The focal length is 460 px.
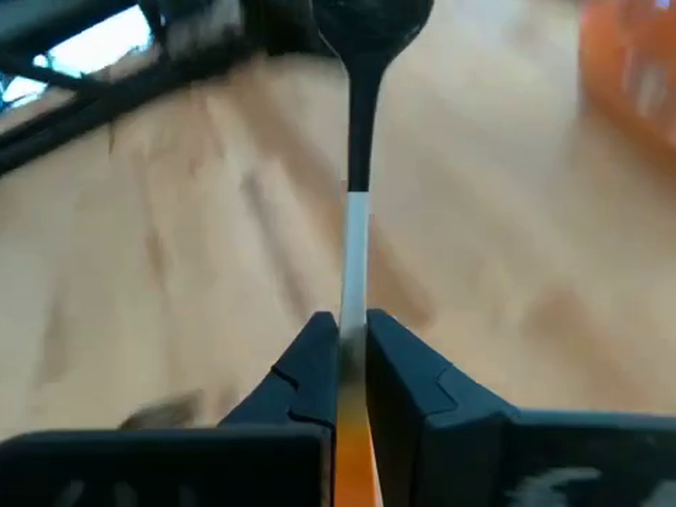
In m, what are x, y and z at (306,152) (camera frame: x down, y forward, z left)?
(-0.098, 0.447, 0.032)

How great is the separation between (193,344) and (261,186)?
165 mm

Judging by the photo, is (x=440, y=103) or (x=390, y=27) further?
(x=440, y=103)

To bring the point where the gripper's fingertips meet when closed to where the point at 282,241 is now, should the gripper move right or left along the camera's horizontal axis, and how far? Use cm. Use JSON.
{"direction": "left", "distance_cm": 5.0}

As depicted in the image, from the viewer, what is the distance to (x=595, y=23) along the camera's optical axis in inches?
13.86

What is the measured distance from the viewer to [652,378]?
0.862ft

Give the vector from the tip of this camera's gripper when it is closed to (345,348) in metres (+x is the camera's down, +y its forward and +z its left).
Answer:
(0.000, -0.019, 0.001)

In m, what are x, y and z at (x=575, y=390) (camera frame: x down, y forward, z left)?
(0.077, 0.267, -0.133)

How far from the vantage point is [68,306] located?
1.296 ft

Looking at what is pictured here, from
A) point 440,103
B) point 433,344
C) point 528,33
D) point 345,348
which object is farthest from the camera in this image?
point 528,33

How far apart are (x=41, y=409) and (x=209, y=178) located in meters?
0.252

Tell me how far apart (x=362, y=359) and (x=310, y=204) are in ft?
1.052

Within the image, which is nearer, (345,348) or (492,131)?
(345,348)

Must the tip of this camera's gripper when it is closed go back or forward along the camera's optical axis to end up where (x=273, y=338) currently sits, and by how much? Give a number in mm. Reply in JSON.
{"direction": "forward", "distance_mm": 220}

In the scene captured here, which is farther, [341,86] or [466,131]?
[341,86]

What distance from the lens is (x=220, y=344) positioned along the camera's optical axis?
0.336m

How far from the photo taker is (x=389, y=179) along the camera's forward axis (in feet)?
1.308

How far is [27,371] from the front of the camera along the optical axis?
0.361 m

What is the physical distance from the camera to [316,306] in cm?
33.9

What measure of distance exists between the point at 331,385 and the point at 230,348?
0.280 meters

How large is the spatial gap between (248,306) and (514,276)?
0.633 feet

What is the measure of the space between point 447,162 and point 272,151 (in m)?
0.173

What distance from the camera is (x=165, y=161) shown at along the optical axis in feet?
1.628

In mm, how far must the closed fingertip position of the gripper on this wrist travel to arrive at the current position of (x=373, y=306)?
221

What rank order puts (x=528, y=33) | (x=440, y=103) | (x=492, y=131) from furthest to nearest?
(x=528, y=33)
(x=440, y=103)
(x=492, y=131)

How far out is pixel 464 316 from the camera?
1.012 feet

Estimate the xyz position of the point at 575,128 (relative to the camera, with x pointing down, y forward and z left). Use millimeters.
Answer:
(-101, 385, -192)
